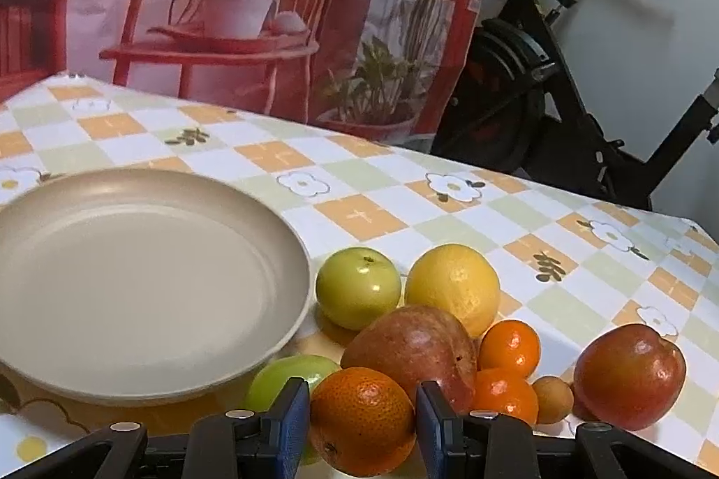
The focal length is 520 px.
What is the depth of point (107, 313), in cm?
25.3
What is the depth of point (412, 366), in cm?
21.1
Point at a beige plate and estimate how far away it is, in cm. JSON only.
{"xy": [21, 327], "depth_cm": 22.1}
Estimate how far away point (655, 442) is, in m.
0.276
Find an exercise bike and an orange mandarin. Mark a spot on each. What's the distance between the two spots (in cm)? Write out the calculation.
Exercise bike: at (556, 73), depth: about 126.4 cm
Orange mandarin: at (364, 422), depth: about 14.9 cm
Difference across the image: about 77.7 cm
Depth difference = 126.4 - 14.9 = 111.5 cm
Distance = sqrt(difference across the image^2 + depth difference^2) = sqrt(77.7^2 + 111.5^2) = 135.9 cm
